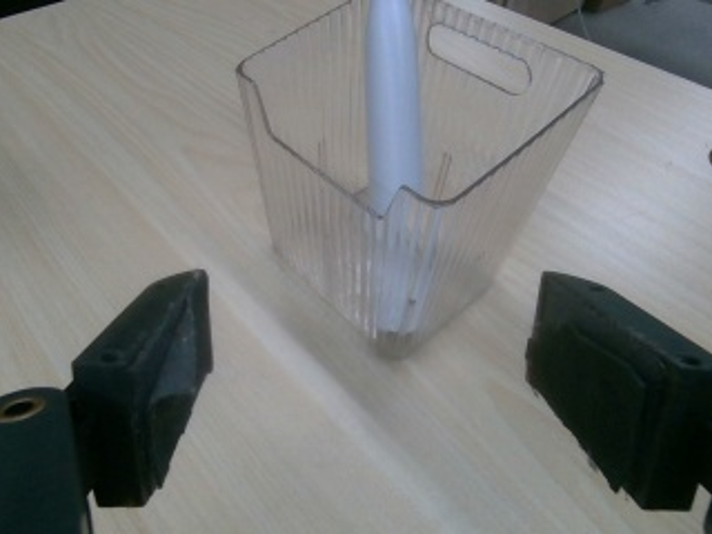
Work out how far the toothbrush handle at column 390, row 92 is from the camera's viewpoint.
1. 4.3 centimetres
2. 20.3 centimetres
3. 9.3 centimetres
2
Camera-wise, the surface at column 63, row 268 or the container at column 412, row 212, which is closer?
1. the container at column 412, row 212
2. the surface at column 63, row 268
1
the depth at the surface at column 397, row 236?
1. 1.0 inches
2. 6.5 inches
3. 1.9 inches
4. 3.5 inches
2
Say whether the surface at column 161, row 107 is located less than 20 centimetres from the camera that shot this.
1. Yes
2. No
2
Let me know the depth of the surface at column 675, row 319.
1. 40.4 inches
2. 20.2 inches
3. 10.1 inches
3
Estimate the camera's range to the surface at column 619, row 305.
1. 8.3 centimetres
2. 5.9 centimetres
1
